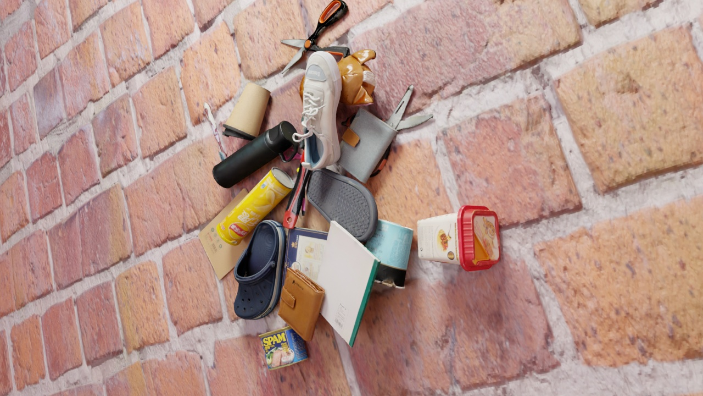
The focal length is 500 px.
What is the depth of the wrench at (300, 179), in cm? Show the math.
Edge pixels: (303, 140), (286, 228)
True size across the view ≈ 20.5 cm
Apparent size = √((303 - 286)² + (228 - 140)²) = 90 px
Distance = focal length × true size / apparent size = 500 × 20.5 / 90 = 113.9 cm
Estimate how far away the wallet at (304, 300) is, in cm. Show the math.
Edge pixels: (287, 268), (309, 341)
True size across the view ≈ 16.4 cm
Apparent size = √((309 - 287)² + (341 - 268)²) = 76 px
Distance = focal length × true size / apparent size = 500 × 16.4 / 76 = 107.9 cm
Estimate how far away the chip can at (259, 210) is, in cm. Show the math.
Edge pixels: (287, 173), (222, 239)
True size across the view ≈ 22.3 cm
Apparent size = √((287 - 222)² + (239 - 173)²) = 93 px
Distance = focal length × true size / apparent size = 500 × 22.3 / 93 = 119.9 cm
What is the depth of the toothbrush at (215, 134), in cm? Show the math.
Edge pixels: (205, 102), (224, 160)
True size across the view ≈ 16.2 cm
Apparent size = √((224 - 205)² + (160 - 102)²) = 61 px
Distance = focal length × true size / apparent size = 500 × 16.2 / 61 = 132.8 cm
